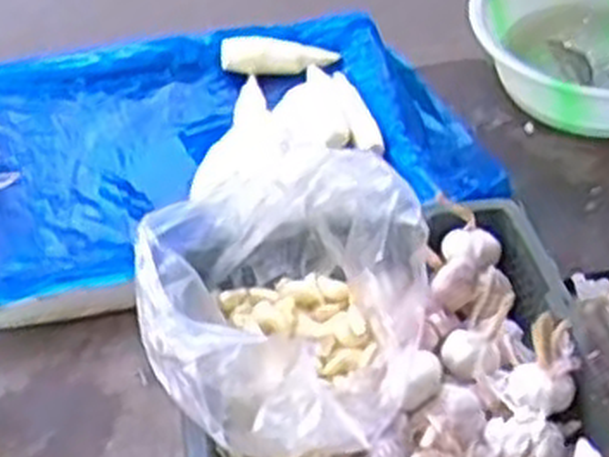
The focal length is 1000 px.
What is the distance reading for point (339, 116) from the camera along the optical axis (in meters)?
1.391

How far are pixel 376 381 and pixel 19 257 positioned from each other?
1.932ft

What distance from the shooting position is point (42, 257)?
4.104 feet

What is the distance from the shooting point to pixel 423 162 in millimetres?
1346

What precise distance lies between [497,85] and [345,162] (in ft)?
2.334

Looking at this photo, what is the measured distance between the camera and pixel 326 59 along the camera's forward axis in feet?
4.892

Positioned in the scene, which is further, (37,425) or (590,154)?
(590,154)

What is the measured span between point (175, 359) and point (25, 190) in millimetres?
640

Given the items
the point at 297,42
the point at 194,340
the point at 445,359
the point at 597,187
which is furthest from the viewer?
the point at 297,42

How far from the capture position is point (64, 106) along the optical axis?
4.767 ft

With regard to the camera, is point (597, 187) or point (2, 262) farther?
point (597, 187)

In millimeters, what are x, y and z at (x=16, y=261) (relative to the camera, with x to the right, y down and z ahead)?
(-344, 40, 1236)

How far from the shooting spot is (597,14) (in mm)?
1560

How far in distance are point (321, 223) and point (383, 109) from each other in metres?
0.565

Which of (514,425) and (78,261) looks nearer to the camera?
(514,425)

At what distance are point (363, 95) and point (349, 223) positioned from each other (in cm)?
61.1

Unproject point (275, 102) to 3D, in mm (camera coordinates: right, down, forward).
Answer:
(-40, -178, 1432)

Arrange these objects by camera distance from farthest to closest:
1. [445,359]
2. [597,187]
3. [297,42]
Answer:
1. [297,42]
2. [597,187]
3. [445,359]

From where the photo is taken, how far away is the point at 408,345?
814 millimetres

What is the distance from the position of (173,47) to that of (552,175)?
0.585 metres

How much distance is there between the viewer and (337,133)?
135.7cm

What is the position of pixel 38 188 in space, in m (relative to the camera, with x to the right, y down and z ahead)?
(-0.344, -0.051, 1.341)

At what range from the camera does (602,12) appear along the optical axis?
1.555 meters
